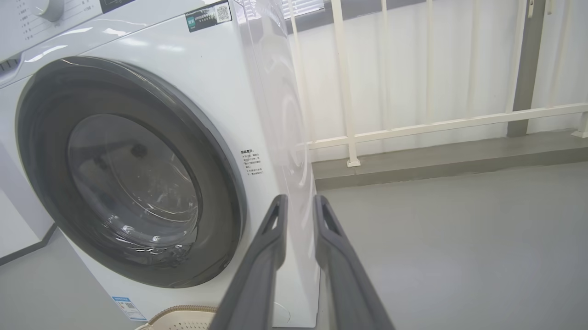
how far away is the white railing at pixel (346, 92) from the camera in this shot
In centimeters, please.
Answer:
116.3 cm
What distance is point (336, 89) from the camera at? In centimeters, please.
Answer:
122.0 cm
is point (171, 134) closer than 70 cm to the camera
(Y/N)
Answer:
Y
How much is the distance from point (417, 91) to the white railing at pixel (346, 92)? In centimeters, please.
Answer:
37.1 cm
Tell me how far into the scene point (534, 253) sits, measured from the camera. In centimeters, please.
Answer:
63.4 cm
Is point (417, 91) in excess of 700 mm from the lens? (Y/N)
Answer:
Y
